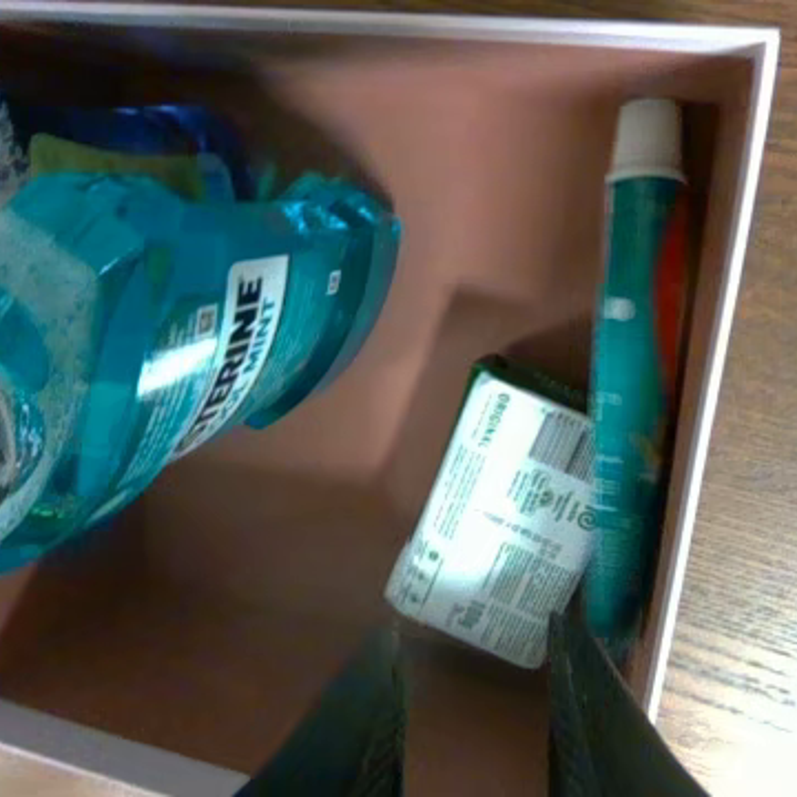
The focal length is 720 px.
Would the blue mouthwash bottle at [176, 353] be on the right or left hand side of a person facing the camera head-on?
right
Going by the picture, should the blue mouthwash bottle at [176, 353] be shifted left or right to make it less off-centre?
right
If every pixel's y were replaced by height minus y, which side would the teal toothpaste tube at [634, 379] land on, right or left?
right
